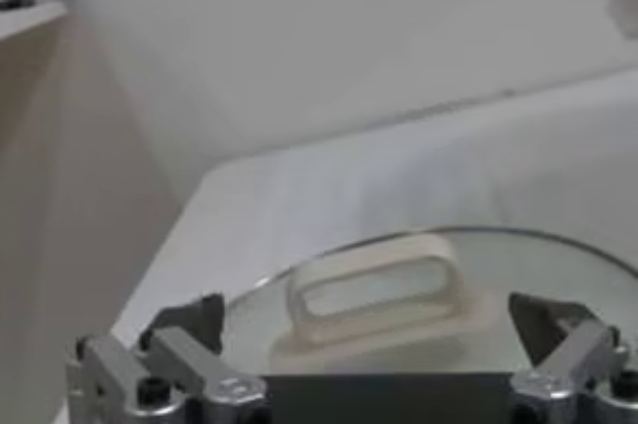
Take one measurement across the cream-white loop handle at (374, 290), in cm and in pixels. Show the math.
Actual size ~ 4.3 cm
Edges: (365, 247), (383, 332)
Size in pixels = sqrt((383 - 365)**2 + (332 - 247)**2) = 87 px
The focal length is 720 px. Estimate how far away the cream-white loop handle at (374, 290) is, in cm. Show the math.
Distance from the camera = focal length * actual size / size in pixels = 720 * 4.3 / 87 = 35.6 cm
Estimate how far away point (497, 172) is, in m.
0.561
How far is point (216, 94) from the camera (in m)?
0.748
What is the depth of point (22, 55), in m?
0.749
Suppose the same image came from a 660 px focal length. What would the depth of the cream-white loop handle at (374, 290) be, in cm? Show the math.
Distance from the camera = focal length * actual size / size in pixels = 660 * 4.3 / 87 = 32.6 cm
